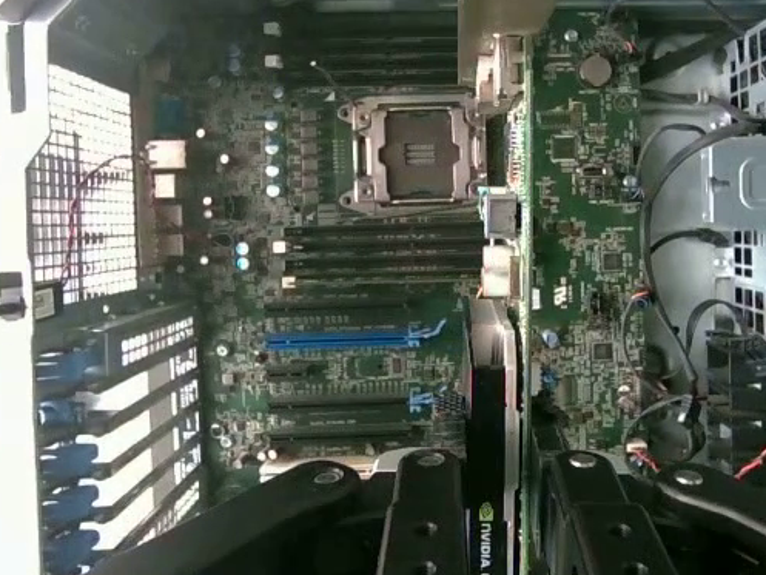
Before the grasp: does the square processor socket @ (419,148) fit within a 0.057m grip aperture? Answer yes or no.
No.
